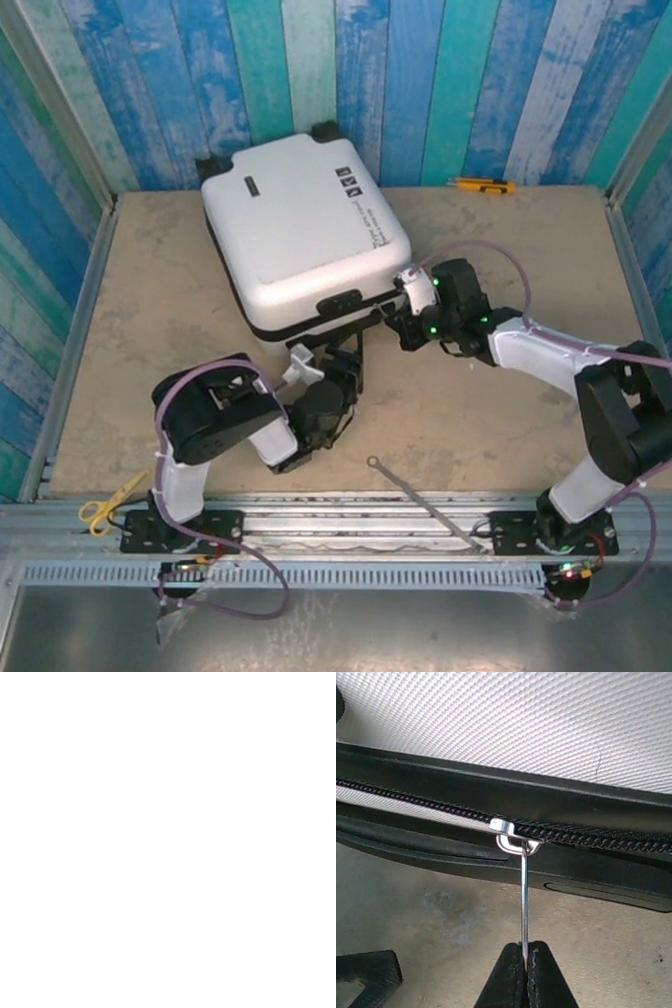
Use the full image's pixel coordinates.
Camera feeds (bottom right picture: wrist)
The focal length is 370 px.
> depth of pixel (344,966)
0.153 m
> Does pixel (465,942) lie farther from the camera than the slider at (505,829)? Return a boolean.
True
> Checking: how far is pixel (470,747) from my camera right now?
0.082 m
